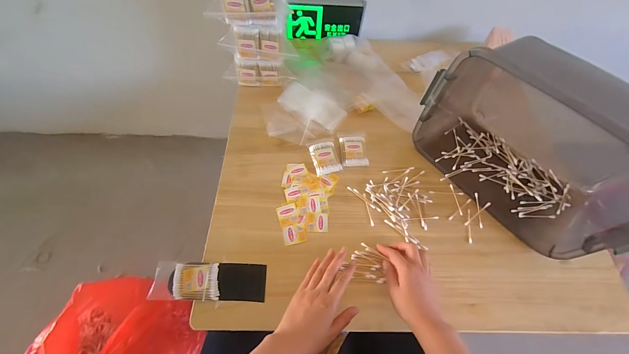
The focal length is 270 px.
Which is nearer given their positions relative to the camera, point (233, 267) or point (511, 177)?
point (233, 267)

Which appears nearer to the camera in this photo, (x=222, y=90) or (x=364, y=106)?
(x=364, y=106)

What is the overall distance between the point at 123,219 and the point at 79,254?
173mm

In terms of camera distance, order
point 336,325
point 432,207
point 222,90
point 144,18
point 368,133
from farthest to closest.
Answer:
point 222,90, point 144,18, point 368,133, point 432,207, point 336,325

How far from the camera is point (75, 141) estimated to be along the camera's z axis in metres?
1.083

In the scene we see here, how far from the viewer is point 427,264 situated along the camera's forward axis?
46.4 centimetres

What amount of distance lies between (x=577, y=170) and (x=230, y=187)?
29.50 inches

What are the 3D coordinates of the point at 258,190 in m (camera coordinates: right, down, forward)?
(-0.131, 0.032, 0.628)

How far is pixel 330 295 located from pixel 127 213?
1017mm

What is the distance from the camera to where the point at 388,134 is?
0.647 metres

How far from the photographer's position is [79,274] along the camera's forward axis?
92.3cm

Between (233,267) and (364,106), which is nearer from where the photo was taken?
(233,267)

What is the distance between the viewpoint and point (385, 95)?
70.4cm

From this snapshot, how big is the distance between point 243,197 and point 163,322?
484mm

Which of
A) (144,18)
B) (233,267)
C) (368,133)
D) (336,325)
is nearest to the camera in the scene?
(336,325)

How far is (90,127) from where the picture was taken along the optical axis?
1.381 m

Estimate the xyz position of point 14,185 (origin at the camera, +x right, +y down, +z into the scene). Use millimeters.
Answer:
(-1118, 32, 1010)

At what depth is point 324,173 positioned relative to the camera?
0.590 m

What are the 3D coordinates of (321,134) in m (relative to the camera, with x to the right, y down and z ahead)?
(0.017, -0.101, 0.641)

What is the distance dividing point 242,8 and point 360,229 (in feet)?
1.729

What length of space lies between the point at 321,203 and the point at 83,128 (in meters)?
1.446

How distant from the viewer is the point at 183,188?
49.58 inches

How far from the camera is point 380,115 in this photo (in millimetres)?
670
